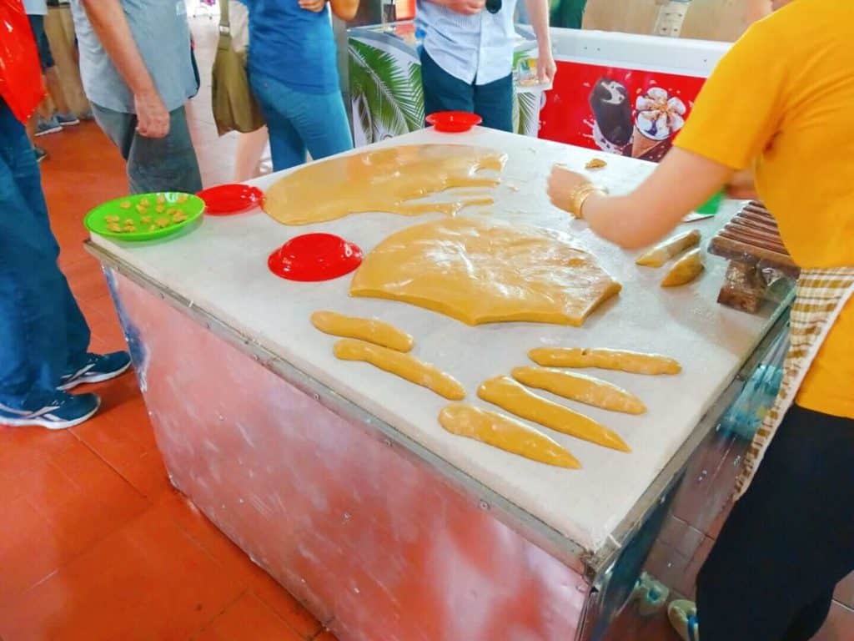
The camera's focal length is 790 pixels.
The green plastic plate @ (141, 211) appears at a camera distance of one hundred sixty-four centimetres.
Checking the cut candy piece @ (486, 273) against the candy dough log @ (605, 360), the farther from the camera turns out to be the cut candy piece.
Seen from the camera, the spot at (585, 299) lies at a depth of one hundred thirty-nine centimetres.
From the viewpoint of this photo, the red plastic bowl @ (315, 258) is one hundred fifty centimetres away.
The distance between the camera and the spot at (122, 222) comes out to one hundred sixty-one centimetres.
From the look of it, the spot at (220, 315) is one hundred forty centimetres from the camera.
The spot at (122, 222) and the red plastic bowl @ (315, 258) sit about forty-three centimetres from each other.
